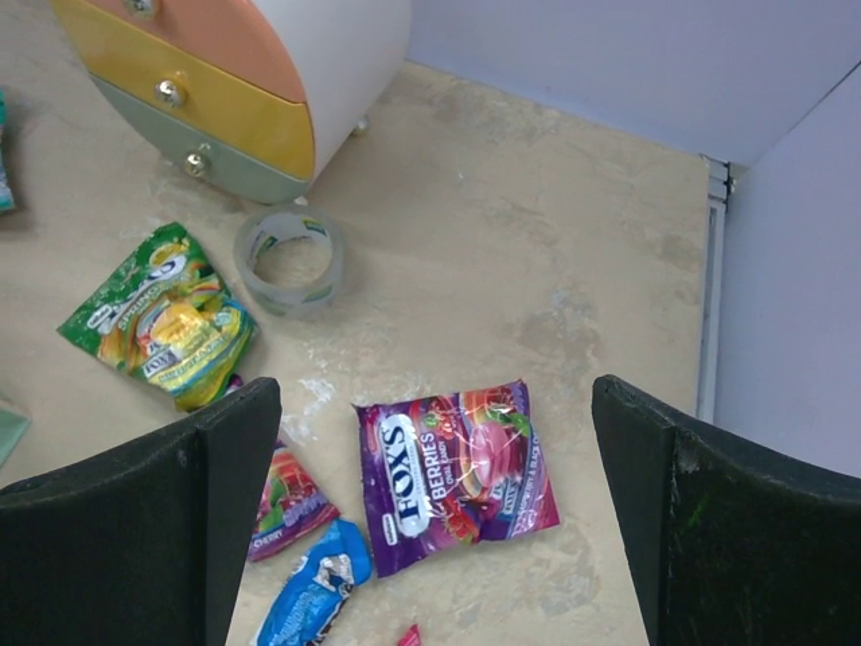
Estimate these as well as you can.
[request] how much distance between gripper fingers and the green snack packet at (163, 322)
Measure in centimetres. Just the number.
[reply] 34.6
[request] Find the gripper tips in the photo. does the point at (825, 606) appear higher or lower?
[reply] lower
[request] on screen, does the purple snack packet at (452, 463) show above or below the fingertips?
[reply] below
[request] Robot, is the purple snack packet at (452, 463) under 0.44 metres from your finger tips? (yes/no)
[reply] yes
